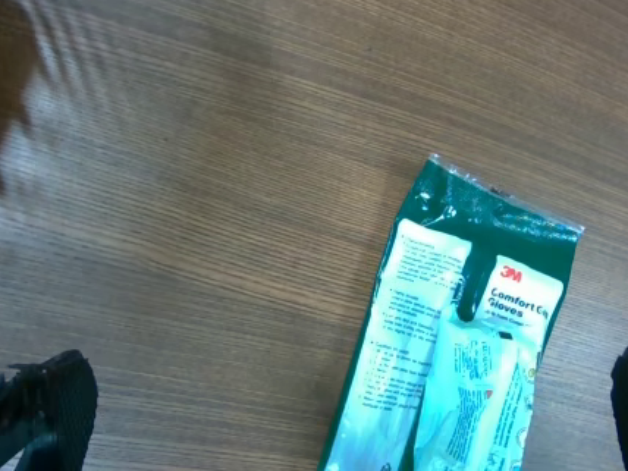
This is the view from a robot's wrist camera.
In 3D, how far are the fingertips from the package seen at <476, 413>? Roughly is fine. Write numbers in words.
Two hundred seven millimetres.
